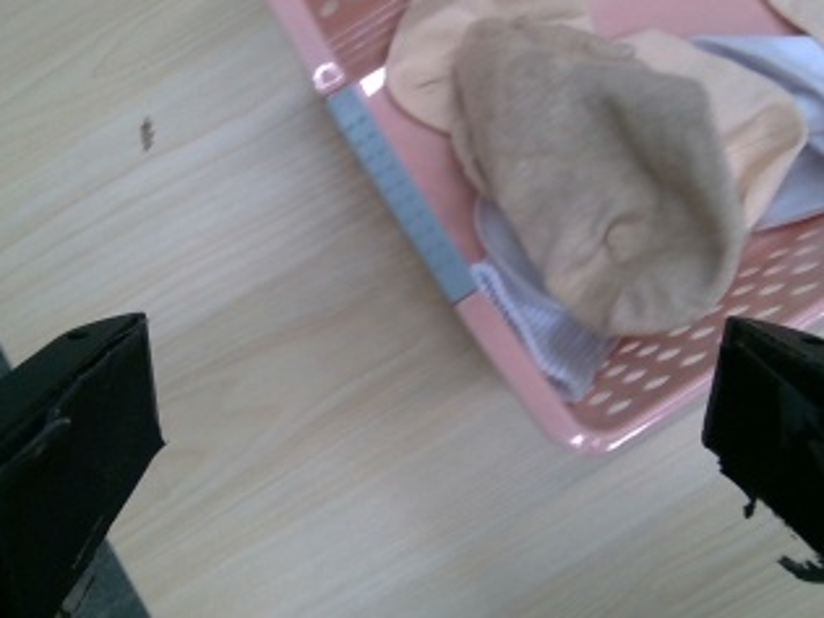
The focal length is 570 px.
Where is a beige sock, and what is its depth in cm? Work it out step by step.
Location: (582, 129)
Edges: (495, 200), (714, 132)
Apparent span = sqrt((714 - 495)^2 + (200 - 132)^2) = 229 px
Real span ≈ 8.0 cm
Depth = focal length * real span / apparent span = 570 * 8.0 / 229 = 19.9 cm
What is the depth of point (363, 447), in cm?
26.5
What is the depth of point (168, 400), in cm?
26.7
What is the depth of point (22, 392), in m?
0.067
